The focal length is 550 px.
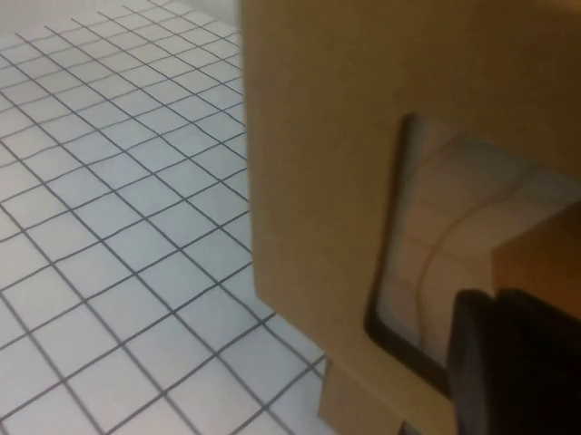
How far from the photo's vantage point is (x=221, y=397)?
33.8 centimetres

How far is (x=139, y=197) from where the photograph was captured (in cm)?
48.1

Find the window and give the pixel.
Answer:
(436, 236)

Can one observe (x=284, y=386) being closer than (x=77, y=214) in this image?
Yes

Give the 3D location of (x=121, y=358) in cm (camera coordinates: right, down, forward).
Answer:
(-10.5, 8.8, 35.7)

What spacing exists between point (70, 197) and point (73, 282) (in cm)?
10.3

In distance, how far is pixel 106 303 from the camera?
391mm

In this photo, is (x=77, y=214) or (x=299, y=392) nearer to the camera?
(x=299, y=392)

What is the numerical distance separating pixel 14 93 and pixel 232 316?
0.401m

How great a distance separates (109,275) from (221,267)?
0.082 meters

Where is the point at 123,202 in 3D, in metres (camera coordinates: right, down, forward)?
(-0.138, -0.018, 0.473)

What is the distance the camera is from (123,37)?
2.417ft

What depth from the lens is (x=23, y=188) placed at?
48.2 centimetres

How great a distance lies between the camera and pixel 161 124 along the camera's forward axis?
575 millimetres

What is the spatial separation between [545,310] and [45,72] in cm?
66.8

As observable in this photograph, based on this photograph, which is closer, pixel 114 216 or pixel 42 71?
pixel 114 216

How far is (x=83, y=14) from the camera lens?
795 millimetres

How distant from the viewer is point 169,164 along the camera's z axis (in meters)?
0.520
